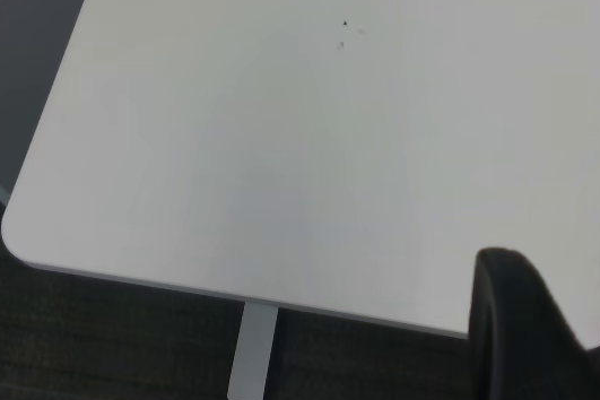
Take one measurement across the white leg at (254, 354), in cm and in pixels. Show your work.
Actual size ≈ 5.7 cm
Endpoints: (235, 351), (269, 357)
Size in the image = √((269 - 235)² + (357 - 351)²) = 35 px
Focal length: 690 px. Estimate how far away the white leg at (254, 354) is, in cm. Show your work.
Distance from the camera = focal length × actual size / size in the image = 690 × 5.7 / 35 = 112.4 cm
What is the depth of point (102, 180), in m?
0.518
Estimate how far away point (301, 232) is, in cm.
49.5
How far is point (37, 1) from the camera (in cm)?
101.6
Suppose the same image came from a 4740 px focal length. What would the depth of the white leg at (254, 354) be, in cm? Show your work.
Distance from the camera = focal length × actual size / size in the image = 4740 × 5.7 / 35 = 771.9 cm
